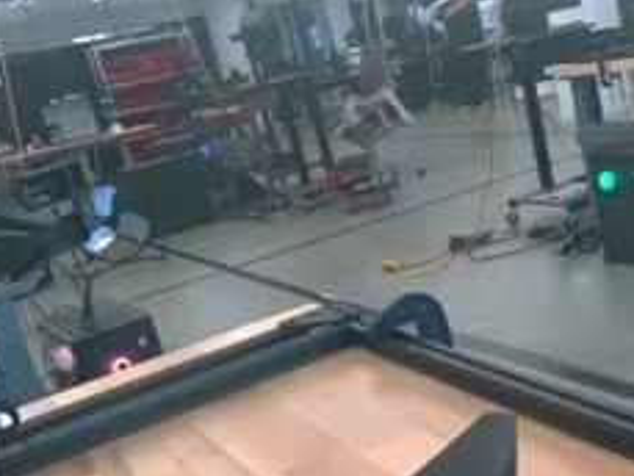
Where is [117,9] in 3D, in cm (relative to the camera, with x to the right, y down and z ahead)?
(-112.0, -132.9, 579.3)

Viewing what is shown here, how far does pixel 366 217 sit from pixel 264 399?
4770 millimetres

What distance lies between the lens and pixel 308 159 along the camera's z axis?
5855 millimetres

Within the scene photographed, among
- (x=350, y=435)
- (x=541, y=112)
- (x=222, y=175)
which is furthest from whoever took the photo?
(x=222, y=175)

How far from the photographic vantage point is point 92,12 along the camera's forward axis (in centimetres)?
578.2

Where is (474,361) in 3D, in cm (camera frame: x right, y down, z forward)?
(12.2, 9.5, 68.5)

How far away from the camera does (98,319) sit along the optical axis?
3.559 metres

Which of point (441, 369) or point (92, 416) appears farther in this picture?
point (92, 416)

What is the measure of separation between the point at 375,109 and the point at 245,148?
0.841 metres

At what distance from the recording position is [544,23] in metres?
4.956

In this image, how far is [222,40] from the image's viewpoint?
229.30 inches

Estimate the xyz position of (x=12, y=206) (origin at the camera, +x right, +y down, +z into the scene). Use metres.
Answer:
(-0.191, -0.019, 0.642)

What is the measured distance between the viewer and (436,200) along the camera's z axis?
5542 mm

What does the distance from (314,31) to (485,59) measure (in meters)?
1.069

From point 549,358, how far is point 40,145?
3.682m

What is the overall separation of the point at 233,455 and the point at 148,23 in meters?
5.406

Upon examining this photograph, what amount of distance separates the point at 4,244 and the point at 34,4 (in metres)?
5.523

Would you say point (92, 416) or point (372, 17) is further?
point (372, 17)

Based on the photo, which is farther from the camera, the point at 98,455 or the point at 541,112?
the point at 541,112

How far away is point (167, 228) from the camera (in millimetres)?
5893

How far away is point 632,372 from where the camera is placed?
2.825 meters

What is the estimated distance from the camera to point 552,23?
15.810ft

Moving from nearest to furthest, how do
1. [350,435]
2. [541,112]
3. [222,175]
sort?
[350,435] < [541,112] < [222,175]
